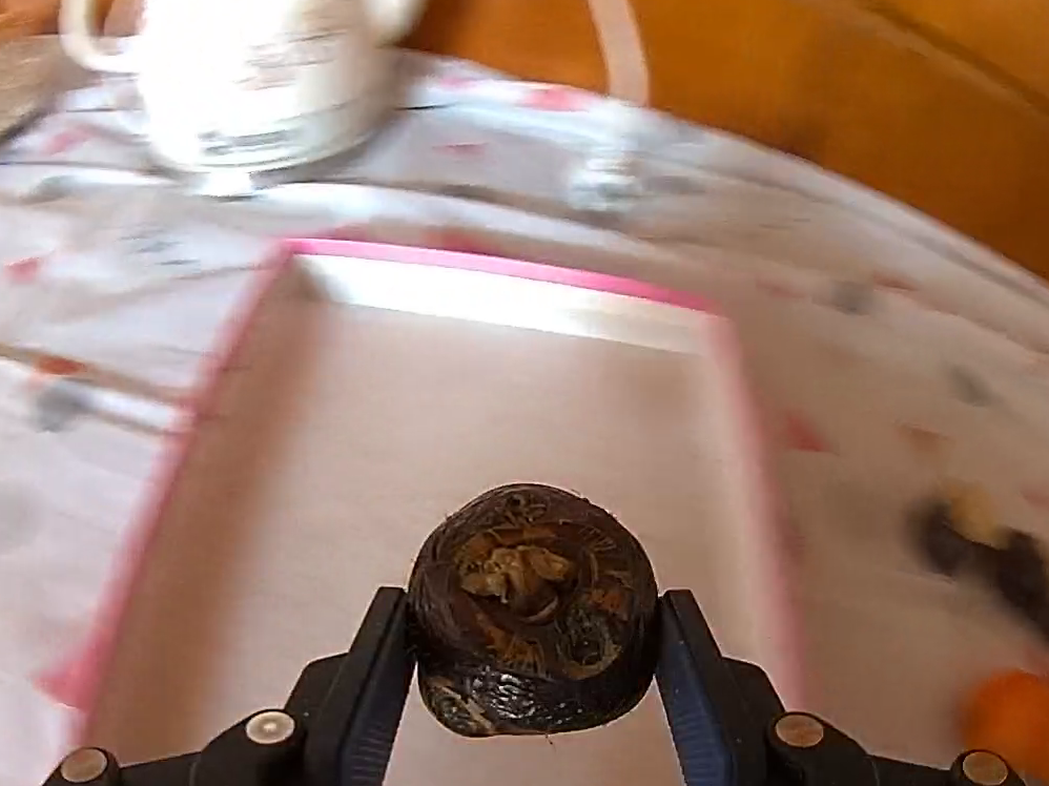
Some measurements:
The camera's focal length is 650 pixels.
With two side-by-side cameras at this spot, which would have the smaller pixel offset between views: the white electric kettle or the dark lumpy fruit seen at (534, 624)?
the white electric kettle
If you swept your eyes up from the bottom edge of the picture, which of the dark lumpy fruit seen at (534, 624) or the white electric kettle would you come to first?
the dark lumpy fruit
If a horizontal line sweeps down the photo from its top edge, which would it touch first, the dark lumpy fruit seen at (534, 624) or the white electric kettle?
the white electric kettle
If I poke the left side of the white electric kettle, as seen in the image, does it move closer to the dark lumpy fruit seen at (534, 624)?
yes
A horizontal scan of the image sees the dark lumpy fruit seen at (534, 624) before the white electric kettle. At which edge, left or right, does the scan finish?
left
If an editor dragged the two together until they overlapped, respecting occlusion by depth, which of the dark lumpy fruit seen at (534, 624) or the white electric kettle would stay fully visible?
the dark lumpy fruit
